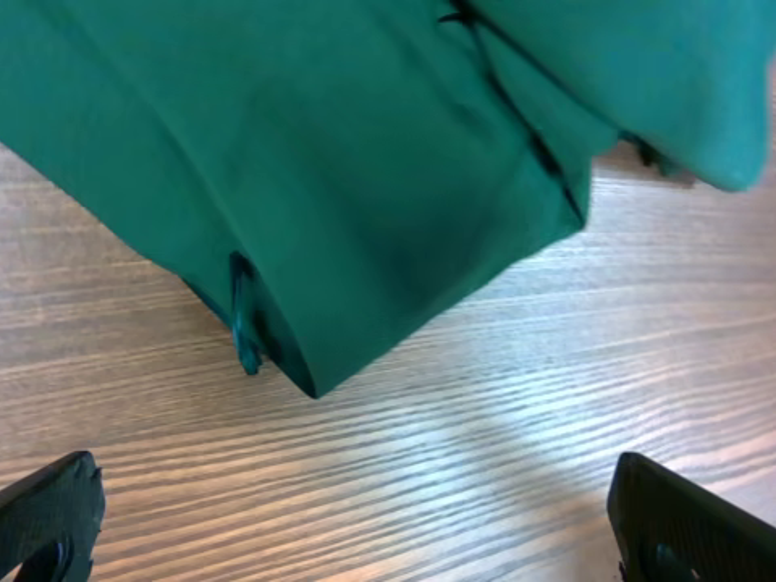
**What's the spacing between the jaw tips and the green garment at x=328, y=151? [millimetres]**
144 mm

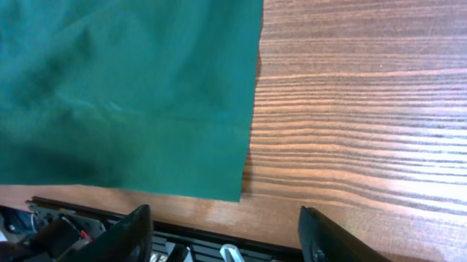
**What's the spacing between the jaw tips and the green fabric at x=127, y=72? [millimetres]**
261 mm

